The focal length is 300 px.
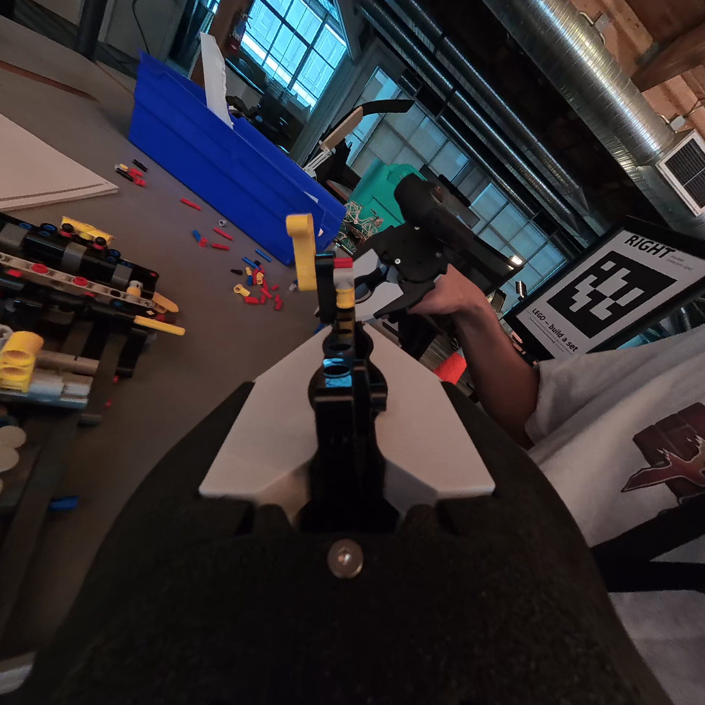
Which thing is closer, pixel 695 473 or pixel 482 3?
pixel 695 473

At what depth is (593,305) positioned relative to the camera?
1.958 ft

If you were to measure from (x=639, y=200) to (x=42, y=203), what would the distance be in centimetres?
620.1

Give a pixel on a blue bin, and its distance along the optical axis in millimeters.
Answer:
[228,167], 394 millimeters

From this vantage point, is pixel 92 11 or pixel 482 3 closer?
pixel 92 11

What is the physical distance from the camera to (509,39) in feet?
12.107

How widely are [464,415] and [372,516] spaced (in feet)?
0.125

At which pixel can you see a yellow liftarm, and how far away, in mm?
(303, 255), 121 mm

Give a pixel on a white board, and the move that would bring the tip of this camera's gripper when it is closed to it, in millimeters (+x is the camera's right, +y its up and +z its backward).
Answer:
[42, 172], offset (-256, 135, -91)

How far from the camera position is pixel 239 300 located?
0.303m

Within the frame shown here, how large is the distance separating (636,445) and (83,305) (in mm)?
394

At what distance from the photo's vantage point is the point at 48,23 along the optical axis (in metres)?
2.716

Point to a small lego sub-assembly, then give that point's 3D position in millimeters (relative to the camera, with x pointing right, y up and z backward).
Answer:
(335, 305), at (-7, 20, -126)

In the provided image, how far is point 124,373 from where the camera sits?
0.164m

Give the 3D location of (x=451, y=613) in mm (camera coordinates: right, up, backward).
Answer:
(15, -39, -44)

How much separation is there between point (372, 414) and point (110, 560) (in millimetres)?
59

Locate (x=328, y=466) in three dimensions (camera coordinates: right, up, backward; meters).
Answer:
(-0.006, -0.028, -0.073)

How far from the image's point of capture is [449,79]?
15.721 ft

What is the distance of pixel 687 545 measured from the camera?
7.61 inches

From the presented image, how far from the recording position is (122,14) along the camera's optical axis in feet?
11.392

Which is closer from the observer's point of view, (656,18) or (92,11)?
(92,11)
